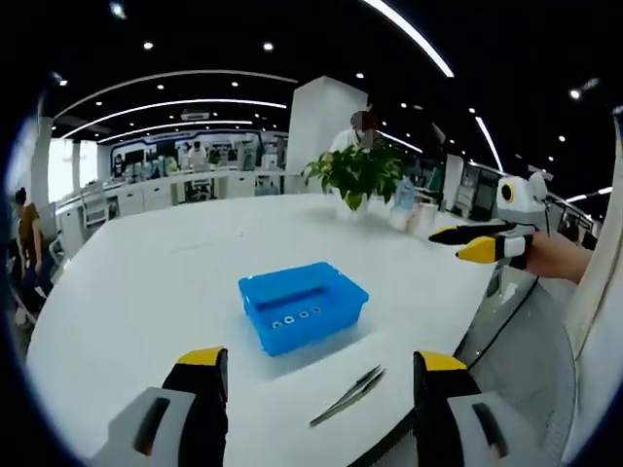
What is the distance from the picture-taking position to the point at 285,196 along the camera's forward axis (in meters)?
1.200

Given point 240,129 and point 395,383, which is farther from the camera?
point 240,129

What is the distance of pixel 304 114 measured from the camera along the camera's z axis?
8.930 ft

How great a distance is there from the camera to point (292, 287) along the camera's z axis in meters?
0.348

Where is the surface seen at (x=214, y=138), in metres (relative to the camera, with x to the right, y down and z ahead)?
(-2.689, -2.825, 4.027)

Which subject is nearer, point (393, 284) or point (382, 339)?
point (382, 339)

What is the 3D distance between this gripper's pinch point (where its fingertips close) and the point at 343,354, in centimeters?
16.3

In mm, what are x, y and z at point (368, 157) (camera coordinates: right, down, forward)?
(178, -365, 717)

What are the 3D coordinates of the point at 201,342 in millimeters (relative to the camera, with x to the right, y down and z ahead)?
(-169, 128, 231)

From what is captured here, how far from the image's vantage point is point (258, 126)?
4493mm

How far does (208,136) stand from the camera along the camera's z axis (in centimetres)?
392.6

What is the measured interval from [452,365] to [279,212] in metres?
0.843

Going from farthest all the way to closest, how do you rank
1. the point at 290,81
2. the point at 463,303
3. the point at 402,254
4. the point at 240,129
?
the point at 240,129, the point at 290,81, the point at 402,254, the point at 463,303

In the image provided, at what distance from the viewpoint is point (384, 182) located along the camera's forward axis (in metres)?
0.700

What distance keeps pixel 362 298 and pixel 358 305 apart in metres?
0.014

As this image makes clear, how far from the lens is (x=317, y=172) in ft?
2.454

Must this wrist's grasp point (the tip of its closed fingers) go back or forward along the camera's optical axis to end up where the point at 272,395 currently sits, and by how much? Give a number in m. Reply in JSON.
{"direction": "forward", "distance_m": 0.070}

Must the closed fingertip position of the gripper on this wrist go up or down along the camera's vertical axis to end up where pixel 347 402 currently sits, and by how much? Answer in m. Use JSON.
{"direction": "down", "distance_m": 0.114}

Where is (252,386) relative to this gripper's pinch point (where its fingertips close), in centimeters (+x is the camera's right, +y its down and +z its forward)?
(-8.5, 9.9, 7.6)

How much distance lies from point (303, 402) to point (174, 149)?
551.6 cm

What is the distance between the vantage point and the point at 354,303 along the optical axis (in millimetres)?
284

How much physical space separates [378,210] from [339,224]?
0.423 metres

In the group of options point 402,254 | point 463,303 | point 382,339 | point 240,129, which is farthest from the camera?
point 240,129

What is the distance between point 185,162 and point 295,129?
281.0 centimetres

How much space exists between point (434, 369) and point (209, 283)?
390 mm

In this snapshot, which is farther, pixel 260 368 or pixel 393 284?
pixel 393 284

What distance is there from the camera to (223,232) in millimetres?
590
